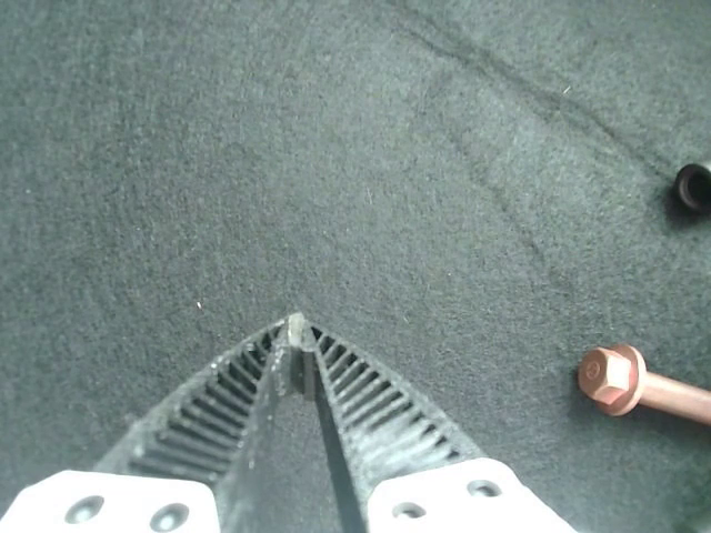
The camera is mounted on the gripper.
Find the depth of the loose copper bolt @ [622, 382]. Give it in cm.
15.3
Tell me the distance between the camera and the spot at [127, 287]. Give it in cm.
17.5
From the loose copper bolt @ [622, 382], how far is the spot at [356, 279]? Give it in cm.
9.0
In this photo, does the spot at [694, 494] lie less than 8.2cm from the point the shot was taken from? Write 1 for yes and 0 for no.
0
